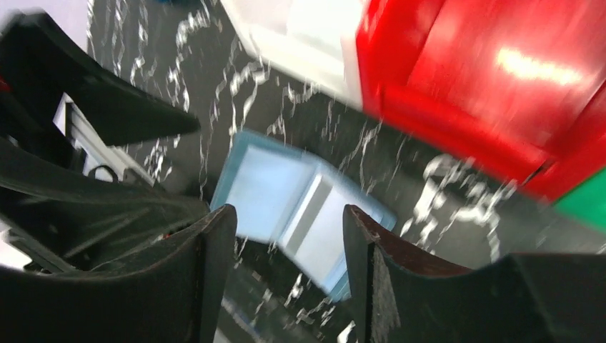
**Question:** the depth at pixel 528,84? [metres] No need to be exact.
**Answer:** 0.18

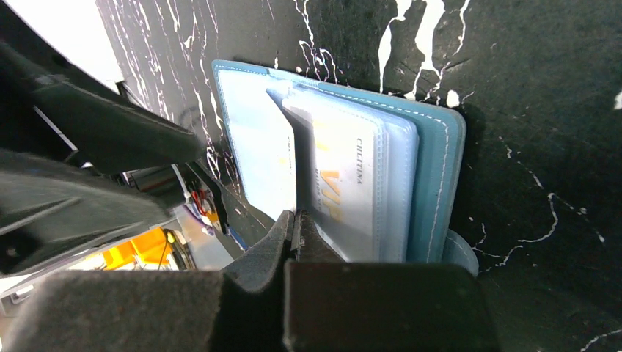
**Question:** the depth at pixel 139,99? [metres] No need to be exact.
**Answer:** 0.50

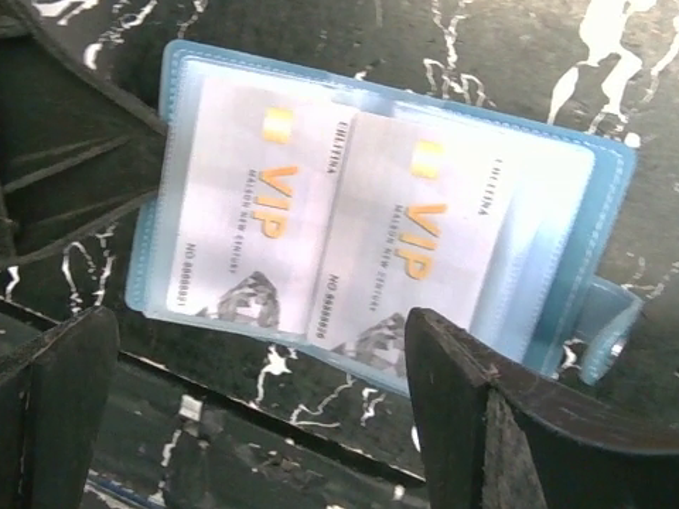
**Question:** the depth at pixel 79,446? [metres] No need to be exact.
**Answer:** 0.12

